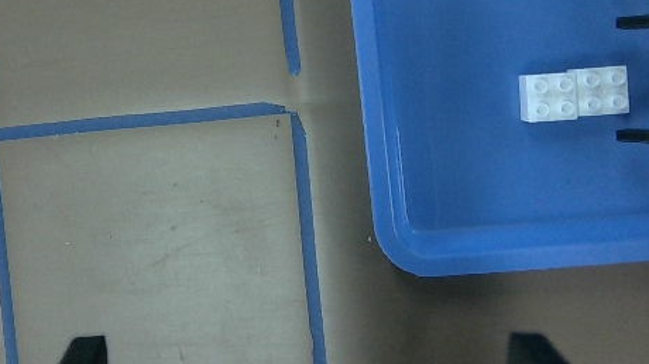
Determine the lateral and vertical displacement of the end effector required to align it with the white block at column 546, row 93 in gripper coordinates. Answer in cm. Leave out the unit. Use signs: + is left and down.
(-17.7, -3.5)
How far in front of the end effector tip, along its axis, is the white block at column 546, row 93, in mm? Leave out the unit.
285
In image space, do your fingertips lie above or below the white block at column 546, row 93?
below
